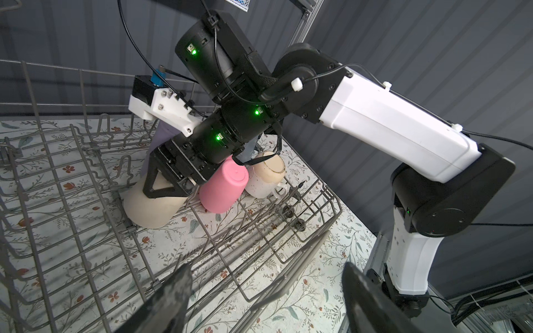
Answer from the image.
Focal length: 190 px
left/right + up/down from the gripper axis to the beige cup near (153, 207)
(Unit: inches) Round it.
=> It's 7 inches to the left and 4 inches down.
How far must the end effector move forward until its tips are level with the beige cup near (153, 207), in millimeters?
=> Around 172 millimeters to go.
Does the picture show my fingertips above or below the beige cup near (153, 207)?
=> The fingertips appear below the beige cup near (153, 207) in the picture.
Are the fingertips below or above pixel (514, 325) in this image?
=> In the image, the fingertips are above pixel (514, 325).
